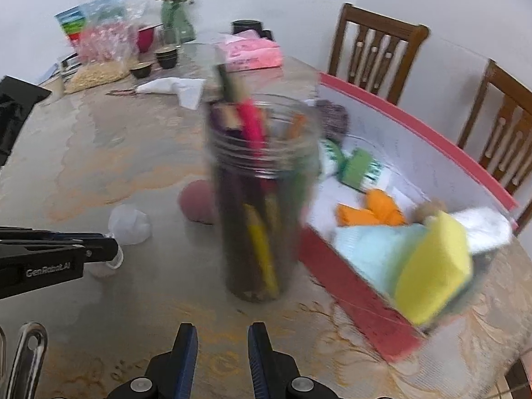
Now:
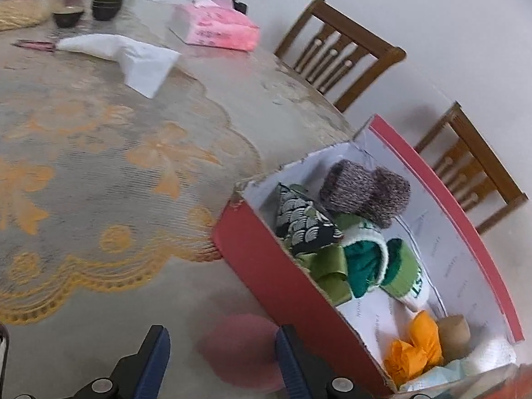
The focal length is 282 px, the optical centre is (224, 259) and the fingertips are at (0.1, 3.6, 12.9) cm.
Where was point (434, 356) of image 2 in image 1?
[391, 220]
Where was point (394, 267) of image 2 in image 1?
[347, 164]
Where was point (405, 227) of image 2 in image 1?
[372, 144]
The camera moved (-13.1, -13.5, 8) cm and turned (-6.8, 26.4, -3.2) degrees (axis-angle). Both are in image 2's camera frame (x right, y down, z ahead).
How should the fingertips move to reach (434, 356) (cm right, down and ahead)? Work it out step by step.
Same point in image 1: (391, 220)
Lens distortion: too large to triangulate
Depth by eye ~ 17.1 cm
Right of the camera ~ 17.1 cm
Down from the camera ~ 7.9 cm
From the fingertips = (right, down, depth) - fingertips = (17.1, 7.9, 17.1) - (0.1, 3.6, 12.9) = (17.0, 4.3, 4.2) cm
Between the fingers? no
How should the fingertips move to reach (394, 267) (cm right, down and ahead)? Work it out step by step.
Same point in image 1: (347, 164)
Lens distortion: noticeable, but triangulation still works here
Without the rotation = (347, 164) rotated by (6.8, -26.4, 3.2) degrees = (218, 138)
Shift in x = 218 - 394 = -176 px
Pixels from centre = 218 - 224 = -6 px
Depth = (focal length * move right - pixels from centre * move ahead) / shift = (282 * (-13.1) - (-6) * 8) / (-176) = (-3694.2 - (-48)) / (-176) = -3646.2 / (-176) = 20.7 cm
Right of the camera ~ 14.4 cm
Down from the camera ~ 0.7 cm
From the fingertips = (right, down, depth) - fingertips = (14.4, 0.7, 20.7) - (0.1, 3.6, 12.9) = (14.3, -2.9, 7.8) cm
Between the fingers? no
